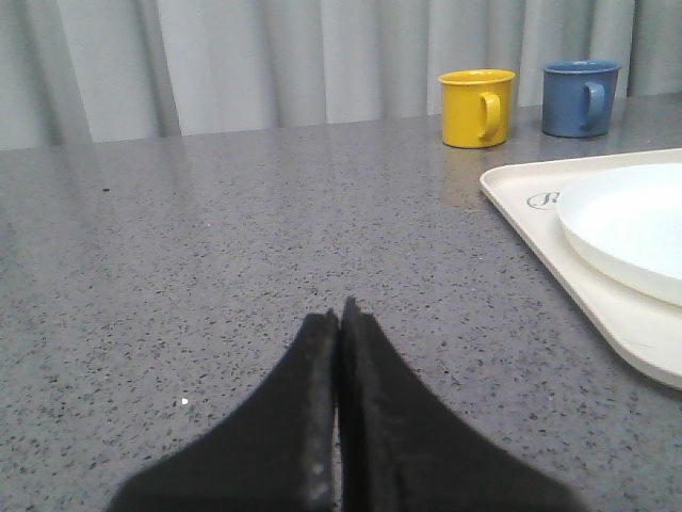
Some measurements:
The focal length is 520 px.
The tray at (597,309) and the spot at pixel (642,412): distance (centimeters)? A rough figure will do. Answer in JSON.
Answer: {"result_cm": 6}
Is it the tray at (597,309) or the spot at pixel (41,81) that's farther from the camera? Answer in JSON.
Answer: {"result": "spot at pixel (41,81)"}
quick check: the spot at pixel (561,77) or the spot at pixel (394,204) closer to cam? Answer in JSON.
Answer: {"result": "spot at pixel (394,204)"}
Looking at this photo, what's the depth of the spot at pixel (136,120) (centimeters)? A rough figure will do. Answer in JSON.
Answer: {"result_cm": 71}
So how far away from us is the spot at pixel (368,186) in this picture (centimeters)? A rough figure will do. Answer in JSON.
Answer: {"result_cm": 47}
